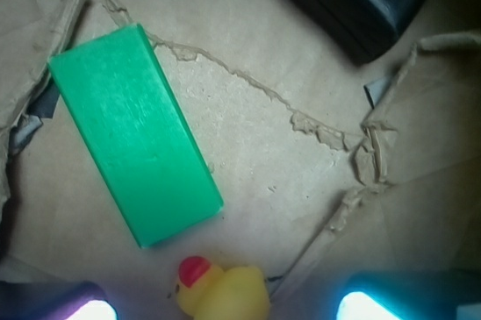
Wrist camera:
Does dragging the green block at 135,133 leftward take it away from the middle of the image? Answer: yes
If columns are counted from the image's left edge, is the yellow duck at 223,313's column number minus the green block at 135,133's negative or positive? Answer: positive
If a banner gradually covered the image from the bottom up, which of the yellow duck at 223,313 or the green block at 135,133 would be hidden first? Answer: the yellow duck
